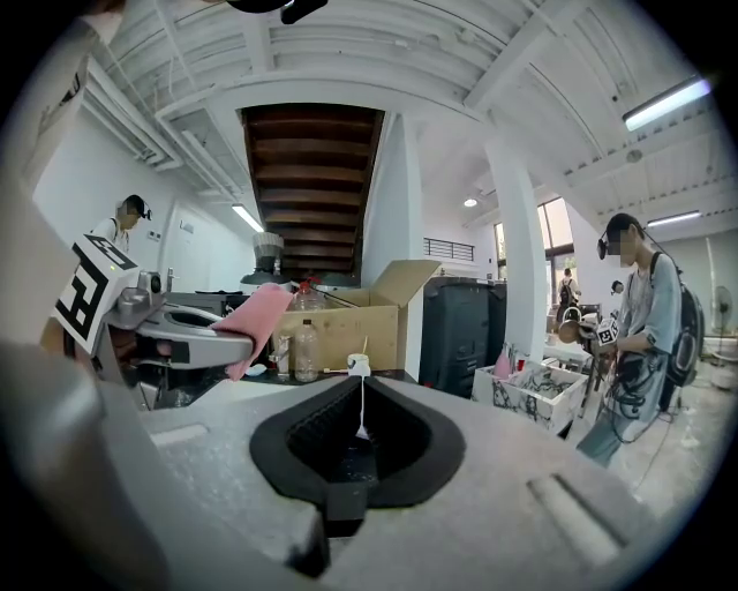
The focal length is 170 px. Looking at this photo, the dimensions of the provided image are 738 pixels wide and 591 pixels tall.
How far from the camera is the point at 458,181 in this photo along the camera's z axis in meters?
2.645

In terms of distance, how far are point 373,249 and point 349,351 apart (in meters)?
1.480

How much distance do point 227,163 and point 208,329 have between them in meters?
2.585

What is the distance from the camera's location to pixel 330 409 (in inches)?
2.79

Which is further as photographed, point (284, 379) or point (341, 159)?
point (341, 159)

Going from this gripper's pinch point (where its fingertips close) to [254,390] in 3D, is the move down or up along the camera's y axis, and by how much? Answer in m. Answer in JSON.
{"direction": "down", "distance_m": 0.272}

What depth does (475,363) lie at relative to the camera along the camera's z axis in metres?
1.063

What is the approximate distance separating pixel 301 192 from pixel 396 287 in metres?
1.632

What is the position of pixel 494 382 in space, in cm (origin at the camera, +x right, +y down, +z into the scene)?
(60.2, 41.8, 66.1)

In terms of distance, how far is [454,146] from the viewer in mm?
1857

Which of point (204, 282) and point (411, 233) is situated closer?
point (411, 233)

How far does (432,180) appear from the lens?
272.0 cm

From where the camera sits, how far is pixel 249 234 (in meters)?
3.375

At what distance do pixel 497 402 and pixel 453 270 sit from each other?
405.1 centimetres

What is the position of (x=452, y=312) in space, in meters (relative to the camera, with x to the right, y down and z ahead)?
(0.554, 0.120, 1.047)

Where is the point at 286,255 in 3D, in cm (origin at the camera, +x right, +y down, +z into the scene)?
(-111.5, -53.3, 231.5)

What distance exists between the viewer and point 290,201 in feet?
5.628

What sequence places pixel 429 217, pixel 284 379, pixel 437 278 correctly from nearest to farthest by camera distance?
pixel 284 379 < pixel 437 278 < pixel 429 217

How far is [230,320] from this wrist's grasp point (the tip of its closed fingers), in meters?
0.132

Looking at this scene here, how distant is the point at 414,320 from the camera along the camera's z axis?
3.155 ft

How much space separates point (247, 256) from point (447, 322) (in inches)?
162.49

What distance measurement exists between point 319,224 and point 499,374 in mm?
2246

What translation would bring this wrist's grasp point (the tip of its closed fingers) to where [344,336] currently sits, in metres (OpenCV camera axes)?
(-0.077, 0.115, 0.563)

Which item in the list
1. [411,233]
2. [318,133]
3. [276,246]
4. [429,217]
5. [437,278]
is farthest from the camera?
[429,217]

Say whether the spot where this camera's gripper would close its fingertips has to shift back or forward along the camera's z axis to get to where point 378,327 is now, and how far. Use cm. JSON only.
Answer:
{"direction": "forward", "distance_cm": 57.9}

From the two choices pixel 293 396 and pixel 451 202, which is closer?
pixel 293 396

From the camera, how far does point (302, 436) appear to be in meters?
0.052
